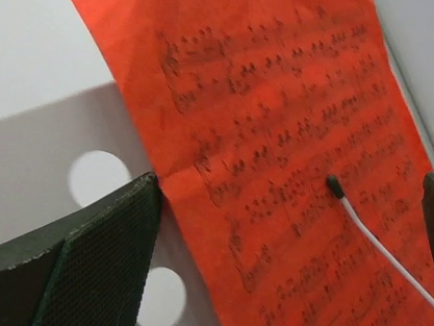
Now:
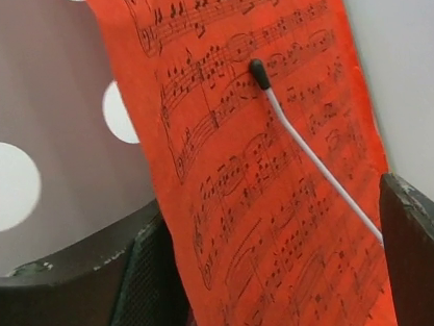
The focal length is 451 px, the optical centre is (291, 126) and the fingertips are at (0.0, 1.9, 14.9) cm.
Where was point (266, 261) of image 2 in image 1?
out of view
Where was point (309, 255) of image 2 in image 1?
out of view
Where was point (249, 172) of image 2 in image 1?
[329, 270]
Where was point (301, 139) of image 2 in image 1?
[373, 236]
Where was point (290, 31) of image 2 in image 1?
[360, 143]
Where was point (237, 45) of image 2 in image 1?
[315, 165]
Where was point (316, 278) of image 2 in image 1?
out of view
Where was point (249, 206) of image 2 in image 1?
[330, 300]
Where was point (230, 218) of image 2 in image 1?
[312, 311]
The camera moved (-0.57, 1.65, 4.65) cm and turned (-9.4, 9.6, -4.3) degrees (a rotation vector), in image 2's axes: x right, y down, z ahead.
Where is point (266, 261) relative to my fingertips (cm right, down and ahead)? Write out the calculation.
In image 1: out of view, so can't triangulate
Estimated depth ≈ 17.5 cm
Right of the camera = (x - centre x) · depth / focal length = (266 - 291) · 17.5 / 451 = -1.0 cm
Down from the camera = (y - centre y) · depth / focal length = (261 - 126) · 17.5 / 451 = 5.2 cm
From the fingertips = (right, down, depth) - fingertips = (-1.0, 5.2, 17.5) - (0.0, 1.9, 14.9) = (-1.0, 3.3, 2.6) cm
If I closed now, would that point be between the fingertips? no
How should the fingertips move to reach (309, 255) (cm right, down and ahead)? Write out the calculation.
In image 1: out of view, so can't triangulate
Estimated depth ≈ 20.7 cm
Right of the camera = (x - centre x) · depth / focal length = (309 - 291) · 20.7 / 451 = 0.8 cm
Down from the camera = (y - centre y) · depth / focal length = (255 - 126) · 20.7 / 451 = 5.9 cm
From the fingertips = (right, down, depth) - fingertips = (0.8, 5.9, 20.7) - (0.0, 1.9, 14.9) = (0.8, 4.0, 5.8) cm
If I closed now, would that point be between the fingertips? no
